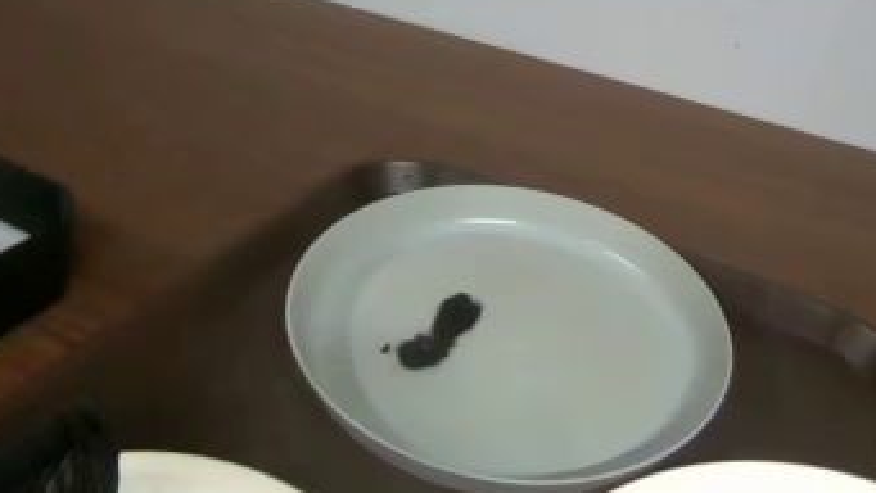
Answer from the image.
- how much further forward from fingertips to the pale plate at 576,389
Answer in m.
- around 0.201 metres
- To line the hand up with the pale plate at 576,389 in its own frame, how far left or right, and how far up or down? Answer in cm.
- 2.7 centimetres right, 16.8 centimetres down
